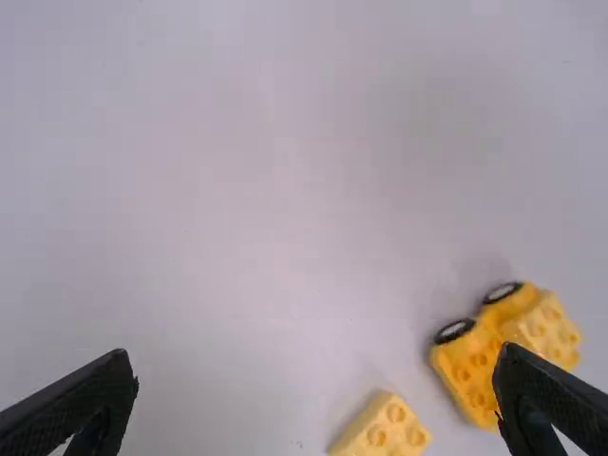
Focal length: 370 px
**Question:** Is the yellow lego block at (543, 328) within a radius of 50 cm around the gripper fingertips? Answer yes or no.
**Answer:** Yes

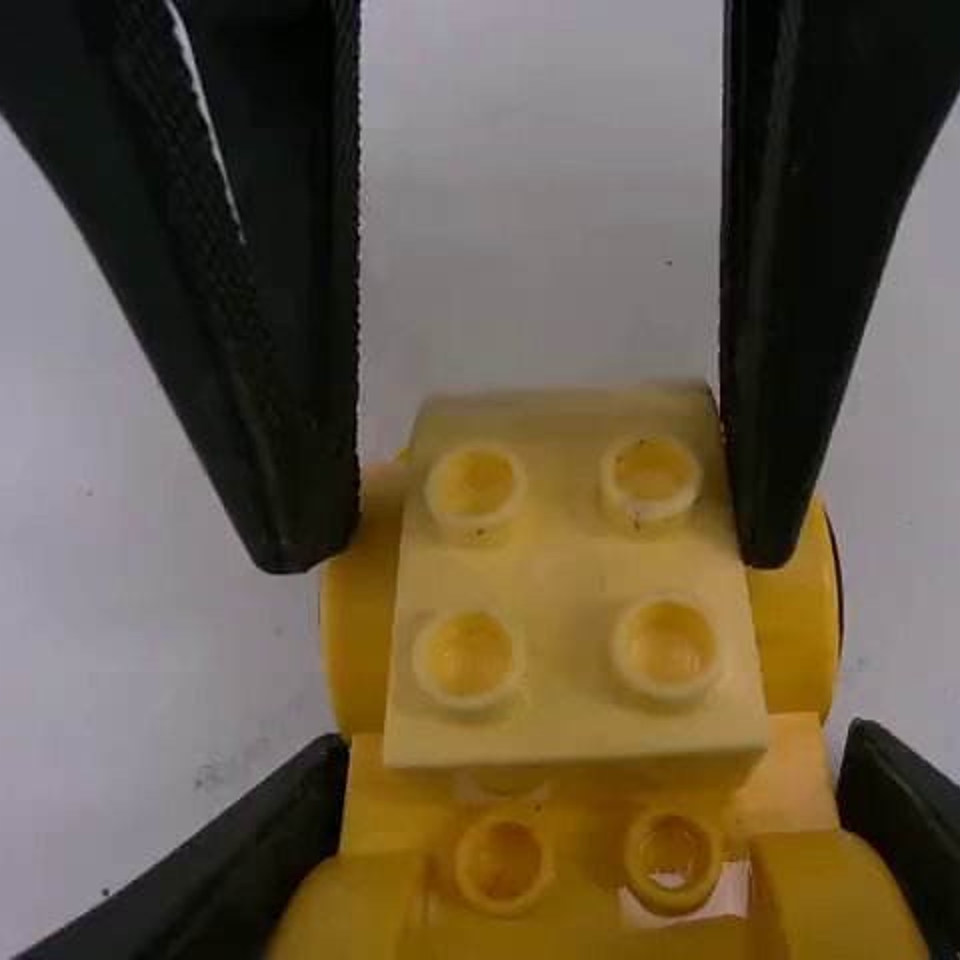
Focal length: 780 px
**Question:** Is the yellow Lego block at (573, 621) within a radius of 4.3 cm around the gripper fingertips? Answer yes or no.
**Answer:** Yes

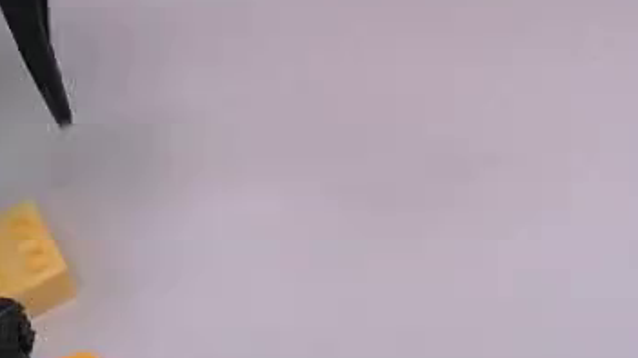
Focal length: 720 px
**Question:** Is the block at (6, 255) within a radius of 10 cm around the gripper fingertips? Answer yes or no.
**Answer:** No

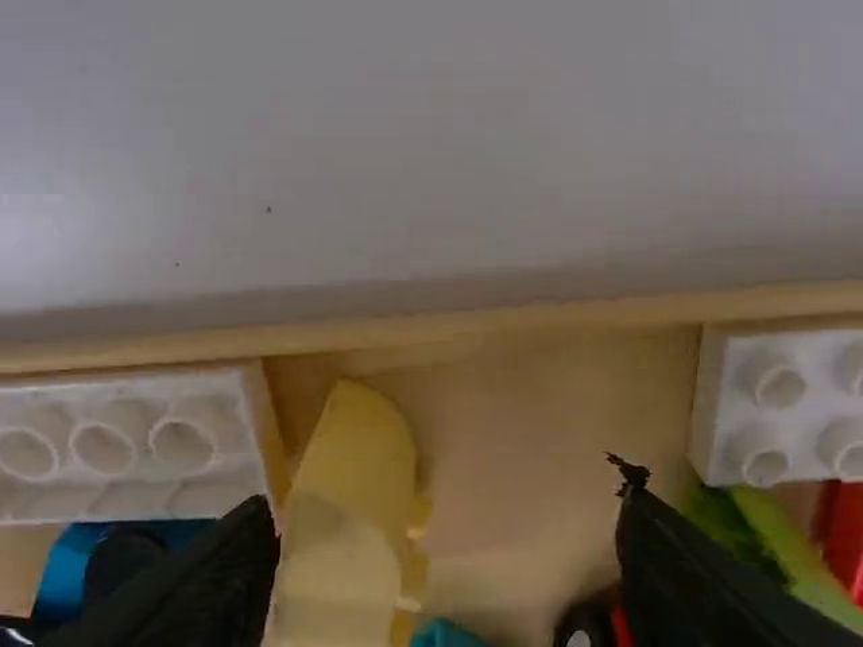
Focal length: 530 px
**Question:** Is the wheel at (585, 626) within a radius of 2 cm around the gripper fingertips? Answer yes or no.
**Answer:** No

